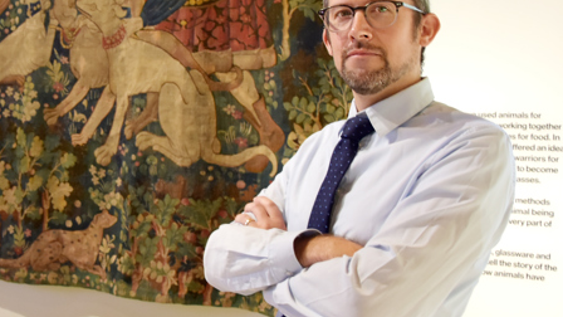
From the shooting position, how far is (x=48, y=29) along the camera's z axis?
3124mm

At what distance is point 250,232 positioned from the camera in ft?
4.59

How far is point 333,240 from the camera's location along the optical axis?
4.19 ft

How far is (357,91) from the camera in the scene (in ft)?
4.60

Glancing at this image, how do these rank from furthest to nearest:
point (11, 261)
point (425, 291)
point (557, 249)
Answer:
point (11, 261)
point (557, 249)
point (425, 291)

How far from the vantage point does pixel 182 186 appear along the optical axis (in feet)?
9.16

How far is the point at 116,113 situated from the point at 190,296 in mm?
850

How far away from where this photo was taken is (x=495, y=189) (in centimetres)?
127

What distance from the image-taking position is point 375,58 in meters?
1.35

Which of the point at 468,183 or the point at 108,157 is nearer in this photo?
the point at 468,183

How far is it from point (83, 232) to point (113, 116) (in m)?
0.54

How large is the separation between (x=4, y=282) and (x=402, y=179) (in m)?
2.58

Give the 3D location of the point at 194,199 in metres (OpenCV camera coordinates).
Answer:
(-0.35, 0.17, 2.78)

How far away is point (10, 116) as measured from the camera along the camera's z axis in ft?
10.6

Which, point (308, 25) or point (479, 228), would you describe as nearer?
point (479, 228)

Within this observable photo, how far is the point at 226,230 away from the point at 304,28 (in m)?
1.38

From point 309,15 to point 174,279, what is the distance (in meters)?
1.17

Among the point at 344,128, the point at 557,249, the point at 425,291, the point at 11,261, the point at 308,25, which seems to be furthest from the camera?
the point at 11,261

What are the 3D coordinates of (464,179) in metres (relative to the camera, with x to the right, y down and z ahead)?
(0.31, 0.04, 1.23)

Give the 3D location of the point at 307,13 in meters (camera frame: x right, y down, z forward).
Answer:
(0.09, -0.55, 2.64)

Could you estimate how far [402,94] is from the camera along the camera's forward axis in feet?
4.53

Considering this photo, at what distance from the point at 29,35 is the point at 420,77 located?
89.7 inches
